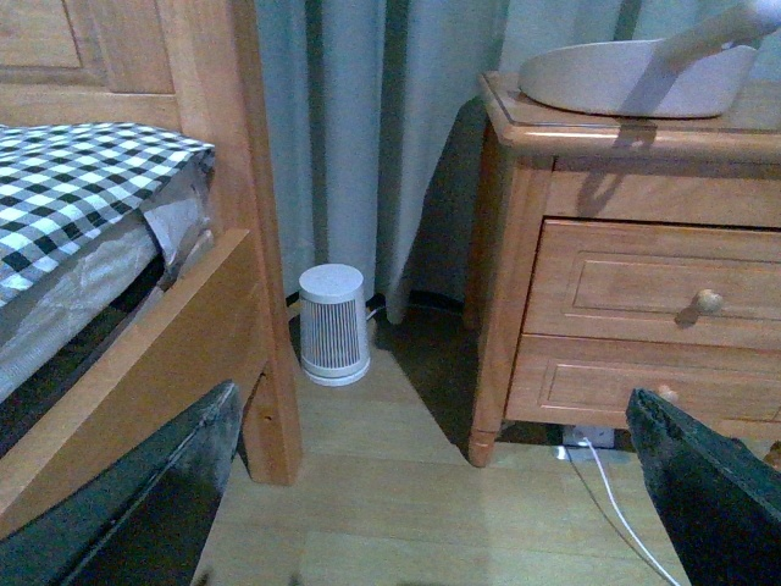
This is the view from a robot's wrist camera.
The straight-line distance between the gripper tips and the checked sheet near [73, 183] is 30.7 cm.
